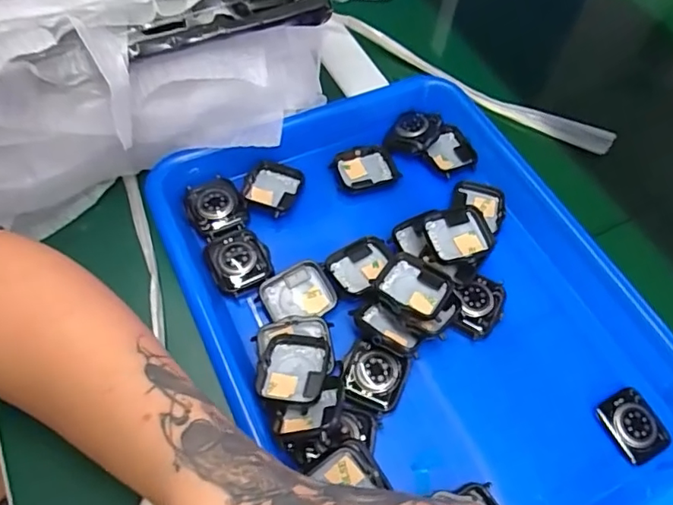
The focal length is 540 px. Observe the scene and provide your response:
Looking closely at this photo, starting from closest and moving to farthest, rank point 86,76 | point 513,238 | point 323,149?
point 86,76
point 513,238
point 323,149

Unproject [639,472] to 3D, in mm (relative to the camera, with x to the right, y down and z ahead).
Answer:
(171, 124, 294)

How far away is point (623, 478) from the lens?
29.4 cm

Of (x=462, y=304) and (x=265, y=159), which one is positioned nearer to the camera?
(x=462, y=304)

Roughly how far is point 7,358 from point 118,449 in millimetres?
77

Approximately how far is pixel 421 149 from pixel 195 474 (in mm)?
287

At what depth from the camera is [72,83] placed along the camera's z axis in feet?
0.984

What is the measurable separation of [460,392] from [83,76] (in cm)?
28.0

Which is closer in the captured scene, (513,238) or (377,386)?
(377,386)

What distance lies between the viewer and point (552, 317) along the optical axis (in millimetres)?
348

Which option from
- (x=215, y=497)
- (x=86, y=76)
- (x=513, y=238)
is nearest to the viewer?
(x=215, y=497)

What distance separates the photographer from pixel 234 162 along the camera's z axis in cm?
38.6

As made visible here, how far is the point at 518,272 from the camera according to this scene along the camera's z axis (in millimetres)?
359

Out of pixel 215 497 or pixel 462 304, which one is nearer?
pixel 215 497

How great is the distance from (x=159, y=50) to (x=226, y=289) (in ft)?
0.480

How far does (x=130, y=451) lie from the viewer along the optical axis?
0.206 m

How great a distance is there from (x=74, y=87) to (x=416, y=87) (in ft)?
0.783

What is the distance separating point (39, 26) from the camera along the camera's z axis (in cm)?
27.9

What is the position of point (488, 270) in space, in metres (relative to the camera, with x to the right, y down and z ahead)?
(0.100, 0.012, 0.350)

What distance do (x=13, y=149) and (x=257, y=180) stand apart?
0.150 meters

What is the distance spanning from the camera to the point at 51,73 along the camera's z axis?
0.980 feet

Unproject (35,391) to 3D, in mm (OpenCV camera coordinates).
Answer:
(-136, 63, 247)

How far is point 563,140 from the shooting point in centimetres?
43.8
